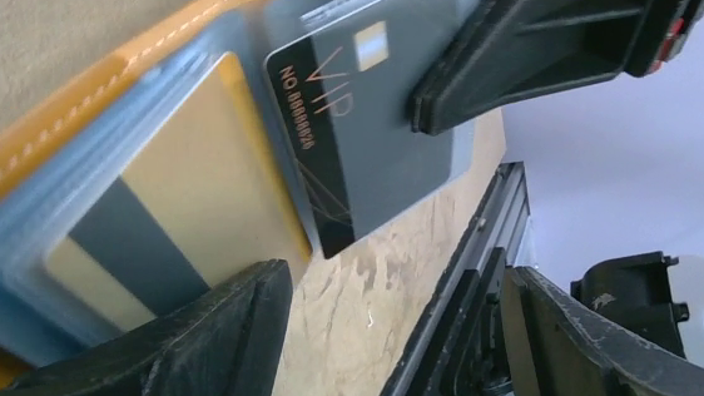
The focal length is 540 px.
Q: From the viewpoint of someone looking back toward the camera, is the orange-yellow card at (194, 168) right of the dark grey VIP card at (383, 132)?
A: Yes
Q: If this image were projected onto a thin screen and watched from behind the screen, would the dark grey VIP card at (383, 132) appear to the right or left of the orange-yellow card at (194, 168)?
A: Left
